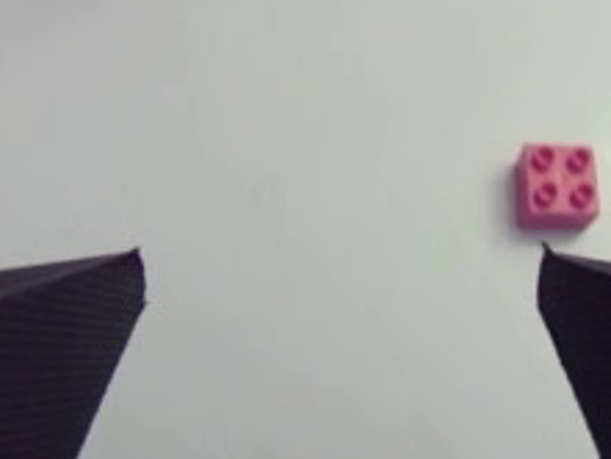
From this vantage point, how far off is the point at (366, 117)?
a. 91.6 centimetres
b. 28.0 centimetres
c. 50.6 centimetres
b
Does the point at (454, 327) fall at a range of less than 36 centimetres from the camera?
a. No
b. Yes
b
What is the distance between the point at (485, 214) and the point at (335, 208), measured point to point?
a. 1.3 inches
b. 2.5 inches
b
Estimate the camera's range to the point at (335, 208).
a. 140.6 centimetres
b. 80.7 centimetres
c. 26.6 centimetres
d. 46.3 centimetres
c
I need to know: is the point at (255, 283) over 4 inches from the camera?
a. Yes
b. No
a
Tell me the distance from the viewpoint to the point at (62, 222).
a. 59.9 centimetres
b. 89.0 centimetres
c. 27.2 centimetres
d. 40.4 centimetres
c
